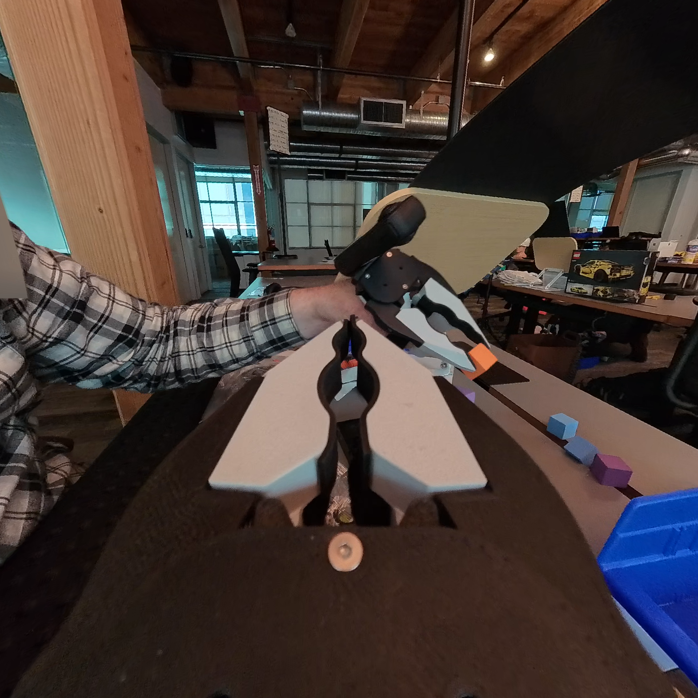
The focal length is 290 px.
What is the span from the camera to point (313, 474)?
0.069 m

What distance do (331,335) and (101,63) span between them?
947 mm

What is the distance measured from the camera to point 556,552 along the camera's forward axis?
0.053 meters

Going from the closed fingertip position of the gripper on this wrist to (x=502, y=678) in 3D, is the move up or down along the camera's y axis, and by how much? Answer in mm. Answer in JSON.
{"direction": "down", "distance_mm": 57}

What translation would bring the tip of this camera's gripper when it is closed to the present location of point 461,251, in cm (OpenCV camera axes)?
(18.8, -14.7, 33.6)

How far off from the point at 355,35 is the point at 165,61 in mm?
2746

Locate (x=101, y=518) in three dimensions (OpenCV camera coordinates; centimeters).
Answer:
(-22.9, 15.7, 27.1)

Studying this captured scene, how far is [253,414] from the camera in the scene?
0.081 metres

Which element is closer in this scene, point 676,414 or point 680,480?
point 680,480

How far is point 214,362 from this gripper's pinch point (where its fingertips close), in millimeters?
330

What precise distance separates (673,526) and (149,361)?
0.547m

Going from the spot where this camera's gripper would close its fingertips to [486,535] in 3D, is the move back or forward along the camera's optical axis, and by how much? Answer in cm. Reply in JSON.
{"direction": "back", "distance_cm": 9.7}

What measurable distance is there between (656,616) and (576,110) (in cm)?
38.2

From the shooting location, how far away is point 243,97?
4.298 m

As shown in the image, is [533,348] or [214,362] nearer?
[214,362]

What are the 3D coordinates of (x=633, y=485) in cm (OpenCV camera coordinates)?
(32.7, 15.6, 33.6)

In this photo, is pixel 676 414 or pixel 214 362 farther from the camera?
pixel 676 414

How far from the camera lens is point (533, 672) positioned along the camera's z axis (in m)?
0.038

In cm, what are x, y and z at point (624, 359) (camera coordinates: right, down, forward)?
(247.4, 9.3, 262.8)

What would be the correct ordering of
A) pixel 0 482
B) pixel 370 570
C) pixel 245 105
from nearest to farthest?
pixel 370 570 → pixel 0 482 → pixel 245 105

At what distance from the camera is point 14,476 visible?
0.864ft

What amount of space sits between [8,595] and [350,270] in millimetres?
380

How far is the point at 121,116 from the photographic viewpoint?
0.686m

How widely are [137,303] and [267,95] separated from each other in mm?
5627

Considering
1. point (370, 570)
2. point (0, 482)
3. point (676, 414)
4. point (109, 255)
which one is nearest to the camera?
point (370, 570)

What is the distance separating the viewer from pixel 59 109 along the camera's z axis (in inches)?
24.80

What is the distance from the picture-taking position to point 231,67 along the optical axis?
13.605 feet
